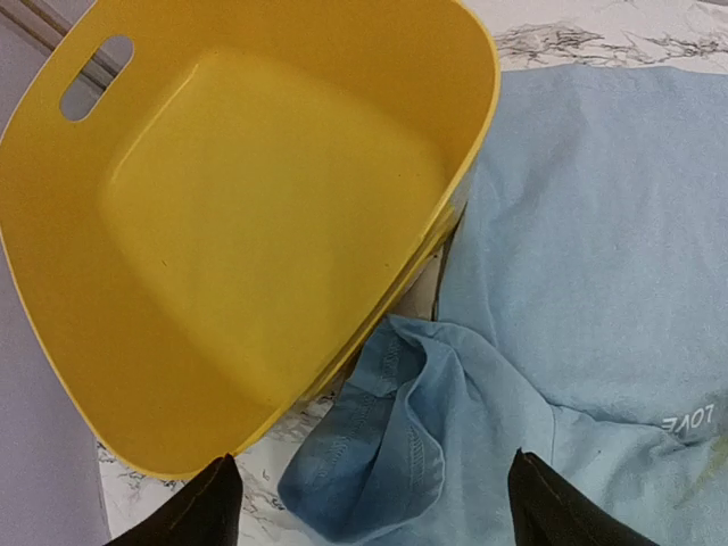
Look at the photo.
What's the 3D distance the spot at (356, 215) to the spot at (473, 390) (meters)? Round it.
0.12 metres.
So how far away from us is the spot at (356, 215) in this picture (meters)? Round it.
0.22 metres.
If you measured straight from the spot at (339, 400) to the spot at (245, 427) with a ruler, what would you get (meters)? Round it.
0.05 metres.
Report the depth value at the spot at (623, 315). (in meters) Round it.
0.18 metres.
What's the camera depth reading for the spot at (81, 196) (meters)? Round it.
0.25 metres.
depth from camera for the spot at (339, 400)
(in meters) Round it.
0.20 metres.
